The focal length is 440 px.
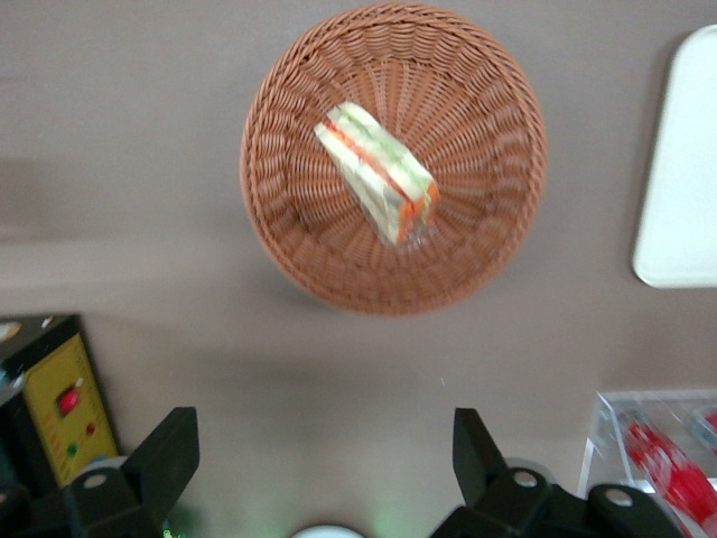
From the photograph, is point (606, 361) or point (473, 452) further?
point (606, 361)

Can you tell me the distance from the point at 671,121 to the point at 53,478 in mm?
749

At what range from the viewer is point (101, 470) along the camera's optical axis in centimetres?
11.1

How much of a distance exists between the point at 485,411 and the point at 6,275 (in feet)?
2.002

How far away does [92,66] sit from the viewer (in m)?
0.436

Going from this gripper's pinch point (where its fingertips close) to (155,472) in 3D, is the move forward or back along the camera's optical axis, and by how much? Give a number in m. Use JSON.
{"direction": "back", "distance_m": 0.046}

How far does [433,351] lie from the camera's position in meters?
0.537

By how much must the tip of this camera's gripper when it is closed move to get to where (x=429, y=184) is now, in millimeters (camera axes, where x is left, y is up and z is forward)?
(-69, 128, 199)

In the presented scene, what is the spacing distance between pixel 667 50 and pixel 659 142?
87mm

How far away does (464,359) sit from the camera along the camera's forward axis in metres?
0.541

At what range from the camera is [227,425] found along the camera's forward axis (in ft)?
1.892

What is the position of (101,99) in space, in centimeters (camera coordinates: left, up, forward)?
(26.8, 18.1, 44.5)

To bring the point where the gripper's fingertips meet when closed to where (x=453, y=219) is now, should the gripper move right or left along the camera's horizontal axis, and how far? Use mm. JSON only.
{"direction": "right", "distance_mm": 112}

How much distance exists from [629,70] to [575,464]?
493mm

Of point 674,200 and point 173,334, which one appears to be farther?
point 173,334

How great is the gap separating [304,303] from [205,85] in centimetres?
25.6

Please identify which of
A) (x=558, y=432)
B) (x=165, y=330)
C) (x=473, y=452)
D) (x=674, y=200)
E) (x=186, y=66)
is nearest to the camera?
(x=473, y=452)

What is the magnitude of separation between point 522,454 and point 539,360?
0.479 ft

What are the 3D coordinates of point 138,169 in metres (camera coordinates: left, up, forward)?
(0.242, 0.114, 0.468)

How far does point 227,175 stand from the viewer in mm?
470

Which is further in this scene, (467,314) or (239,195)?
(467,314)

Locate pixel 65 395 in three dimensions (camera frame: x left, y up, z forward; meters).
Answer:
(0.335, -0.136, 0.488)

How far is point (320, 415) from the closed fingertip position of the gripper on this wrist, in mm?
429

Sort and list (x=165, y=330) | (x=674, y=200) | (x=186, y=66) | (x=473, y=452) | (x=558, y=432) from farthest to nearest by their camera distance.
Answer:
(x=558, y=432) > (x=165, y=330) > (x=674, y=200) > (x=186, y=66) > (x=473, y=452)

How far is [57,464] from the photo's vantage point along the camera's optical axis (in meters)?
0.470

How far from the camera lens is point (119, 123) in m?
0.453

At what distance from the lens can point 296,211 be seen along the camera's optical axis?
47.1cm
